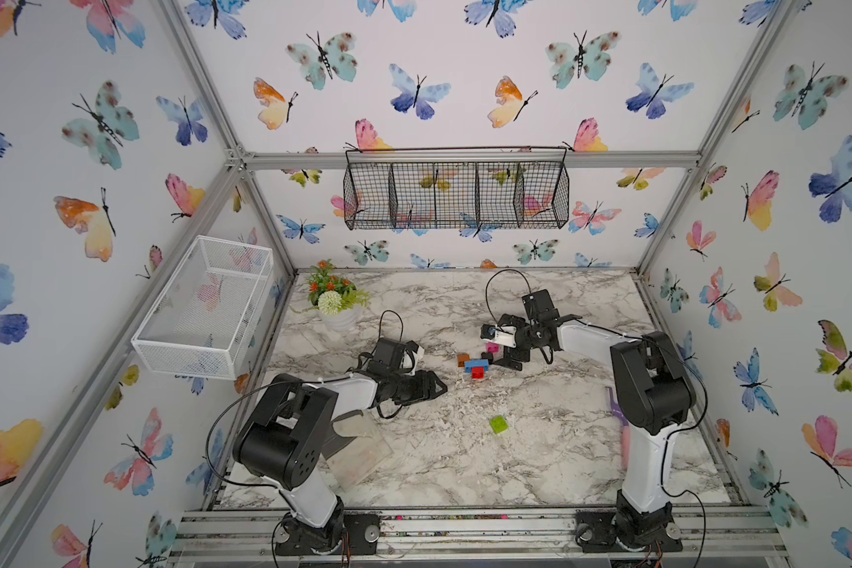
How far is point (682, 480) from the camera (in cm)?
82.6
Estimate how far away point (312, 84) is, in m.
0.837
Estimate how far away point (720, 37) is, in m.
0.770
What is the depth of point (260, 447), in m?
0.473
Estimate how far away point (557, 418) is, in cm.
91.9
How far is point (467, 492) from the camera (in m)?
0.813
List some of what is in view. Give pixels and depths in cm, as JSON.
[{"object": "white mesh basket", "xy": [210, 302], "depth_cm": 88.8}, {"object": "green lego brick", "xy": [499, 424], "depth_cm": 89.2}, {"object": "black wire basket", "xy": [403, 187], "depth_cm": 99.9}, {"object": "aluminium front rail", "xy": [732, 532], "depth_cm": 76.6}]
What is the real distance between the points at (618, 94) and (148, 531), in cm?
131.9
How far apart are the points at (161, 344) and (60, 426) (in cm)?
15.2
